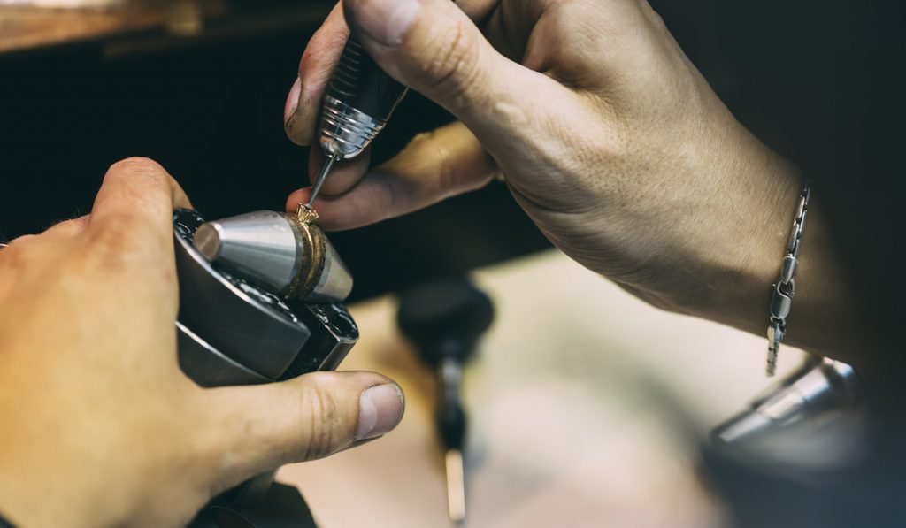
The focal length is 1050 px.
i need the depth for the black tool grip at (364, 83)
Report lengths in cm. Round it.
26
